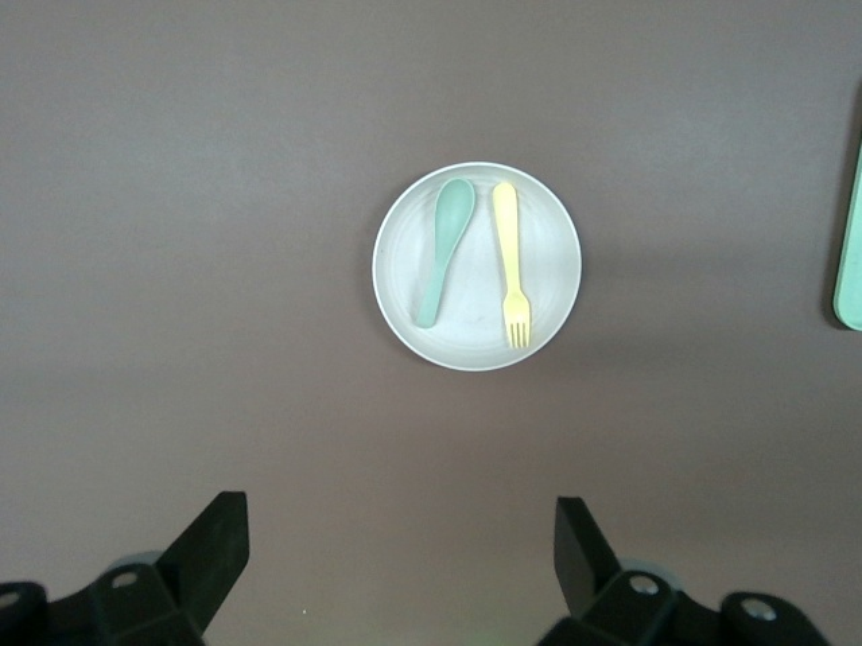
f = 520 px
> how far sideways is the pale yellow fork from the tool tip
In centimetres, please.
Estimate: 8.5 cm to the right.
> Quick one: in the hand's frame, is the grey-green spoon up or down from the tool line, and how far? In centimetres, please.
Just 10.8 cm up.
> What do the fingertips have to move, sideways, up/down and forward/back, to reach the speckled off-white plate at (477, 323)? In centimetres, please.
5.2 cm to the right, 3.5 cm up and 37.0 cm forward to reach the speckled off-white plate.
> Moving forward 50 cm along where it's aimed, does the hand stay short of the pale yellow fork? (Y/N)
N
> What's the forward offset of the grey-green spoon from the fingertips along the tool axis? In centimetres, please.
About 35.0 cm, forward only.
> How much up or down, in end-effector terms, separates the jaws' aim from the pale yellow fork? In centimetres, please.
Go 9.6 cm up.
